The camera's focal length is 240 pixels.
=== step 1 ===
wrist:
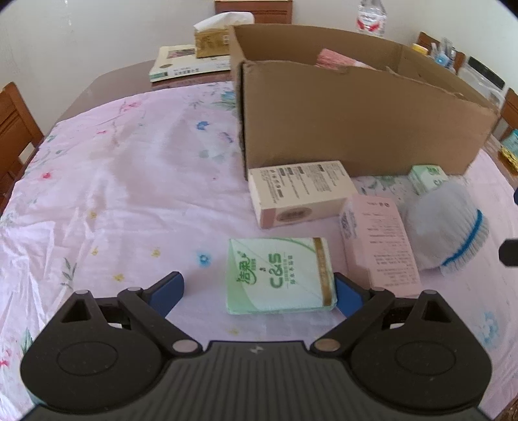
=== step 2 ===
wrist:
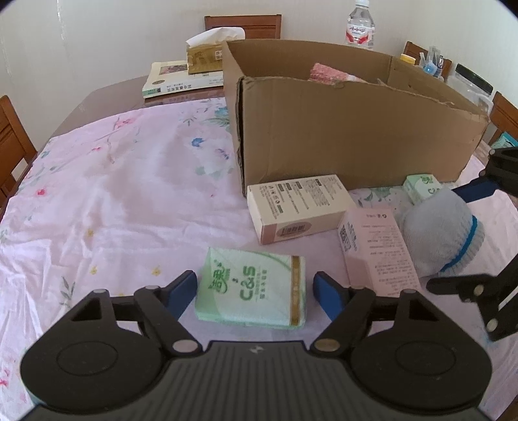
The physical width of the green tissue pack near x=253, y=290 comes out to 2.5 inches.
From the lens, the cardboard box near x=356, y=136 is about 6.6 inches away.
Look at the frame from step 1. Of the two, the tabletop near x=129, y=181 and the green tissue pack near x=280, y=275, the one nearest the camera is the green tissue pack.
